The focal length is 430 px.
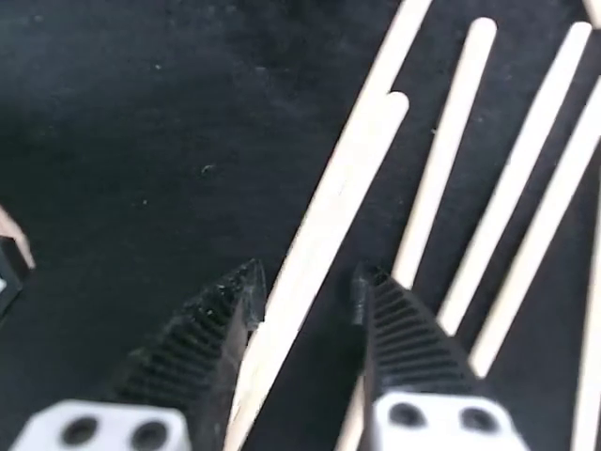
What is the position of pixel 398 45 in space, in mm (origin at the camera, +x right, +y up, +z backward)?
(25, 42, -104)

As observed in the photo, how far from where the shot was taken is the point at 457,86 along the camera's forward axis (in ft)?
0.352

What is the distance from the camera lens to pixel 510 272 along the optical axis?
120 mm

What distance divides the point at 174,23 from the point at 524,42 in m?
0.085

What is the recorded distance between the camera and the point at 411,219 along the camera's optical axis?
0.380 feet

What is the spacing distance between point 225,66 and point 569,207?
0.321ft

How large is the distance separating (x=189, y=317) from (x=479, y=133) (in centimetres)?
8.6

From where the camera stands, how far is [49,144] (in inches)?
4.33

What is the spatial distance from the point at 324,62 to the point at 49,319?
10.4cm

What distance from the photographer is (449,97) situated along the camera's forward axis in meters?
0.108

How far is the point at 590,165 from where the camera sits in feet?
0.369

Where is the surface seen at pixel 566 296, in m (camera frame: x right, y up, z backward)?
(0.078, -0.022, -0.123)

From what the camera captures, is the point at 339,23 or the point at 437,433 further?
the point at 339,23

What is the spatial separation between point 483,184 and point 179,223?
0.082 metres

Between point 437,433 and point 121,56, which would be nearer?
point 437,433

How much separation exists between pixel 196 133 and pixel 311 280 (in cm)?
5.0

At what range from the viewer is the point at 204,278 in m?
0.120

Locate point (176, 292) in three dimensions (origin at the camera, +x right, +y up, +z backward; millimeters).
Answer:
(-34, -21, -121)

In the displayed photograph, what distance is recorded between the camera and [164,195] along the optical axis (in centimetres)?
11.4

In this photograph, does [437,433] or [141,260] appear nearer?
[437,433]

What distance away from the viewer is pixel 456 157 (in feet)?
0.367
